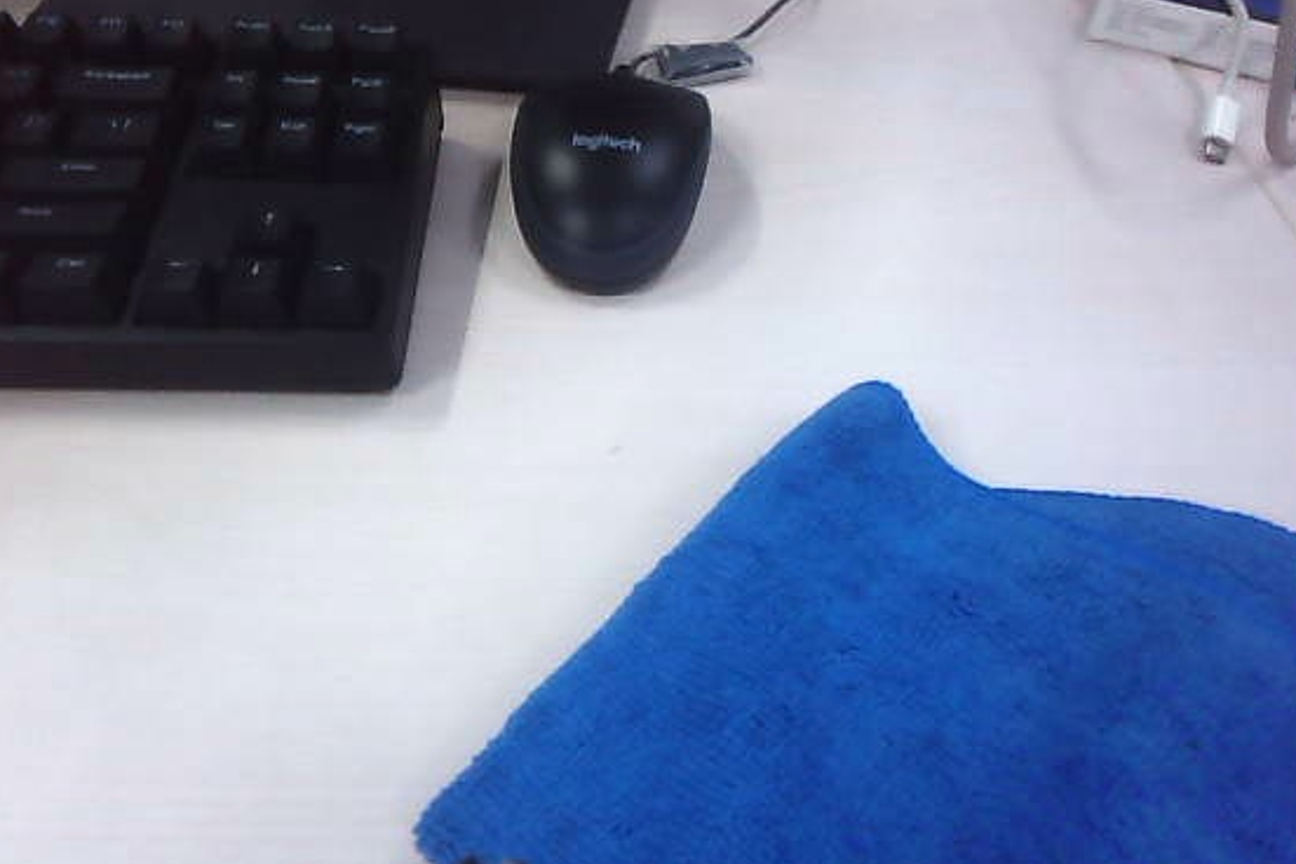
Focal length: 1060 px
<question>Asked which side of the rag the mouse is on, which answer would be the truth, left or right?
1: left
2: right</question>
<answer>1</answer>
<question>Two claims: the mouse is to the left of the rag, or the mouse is to the right of the rag, from the camera's view. Which direction appears in the false claim: right or left?
1: left
2: right</question>
<answer>2</answer>
<question>Pulled directly away from the camera, would the rag lead the way ahead of the mouse?
1: yes
2: no</question>
<answer>2</answer>
<question>Does the rag fall short of being as far from the camera as the mouse?
1: no
2: yes</question>
<answer>2</answer>
